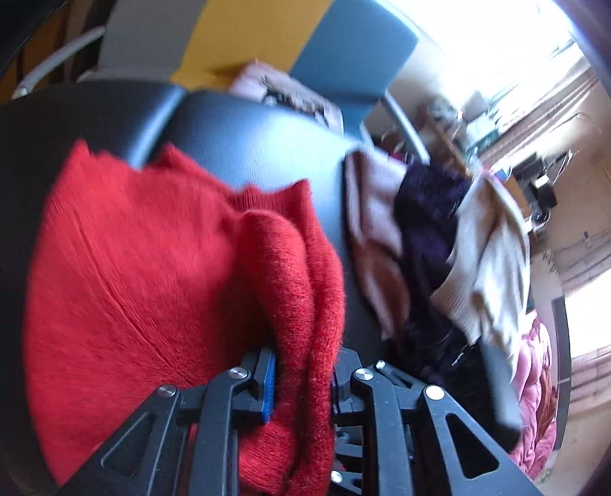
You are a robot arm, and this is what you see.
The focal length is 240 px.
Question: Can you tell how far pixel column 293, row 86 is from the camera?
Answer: 0.602 m

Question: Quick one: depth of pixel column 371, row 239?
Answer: 0.264 m

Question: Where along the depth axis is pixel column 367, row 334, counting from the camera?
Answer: 0.228 m

